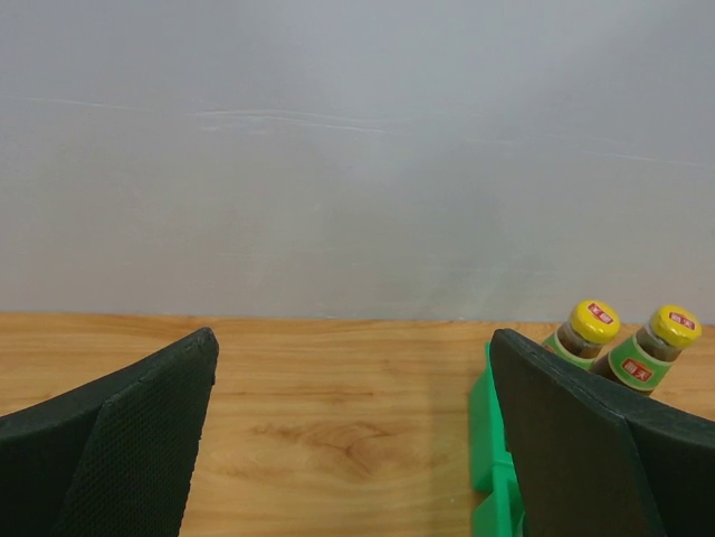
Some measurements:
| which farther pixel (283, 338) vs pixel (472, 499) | Pixel (283, 338) |
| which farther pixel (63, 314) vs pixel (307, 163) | Pixel (63, 314) |
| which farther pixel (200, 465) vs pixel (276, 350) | Pixel (276, 350) |
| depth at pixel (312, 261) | 476 mm |
